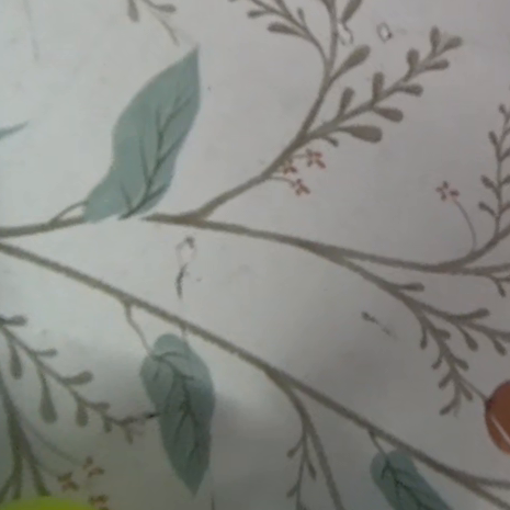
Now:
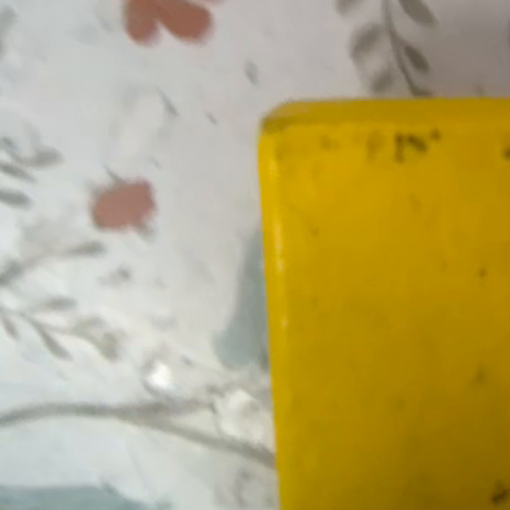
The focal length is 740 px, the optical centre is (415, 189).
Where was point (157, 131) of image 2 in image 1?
out of view
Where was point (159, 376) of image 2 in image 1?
out of view
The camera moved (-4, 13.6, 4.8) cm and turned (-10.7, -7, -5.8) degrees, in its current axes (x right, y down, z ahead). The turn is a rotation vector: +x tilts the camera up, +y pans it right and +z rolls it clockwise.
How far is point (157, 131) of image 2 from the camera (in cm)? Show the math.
Same point in image 1: out of view, so can't triangulate
Depth by eye ≈ 10.1 cm
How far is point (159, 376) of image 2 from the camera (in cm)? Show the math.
Same point in image 1: out of view, so can't triangulate
Depth by eye ≈ 10.8 cm
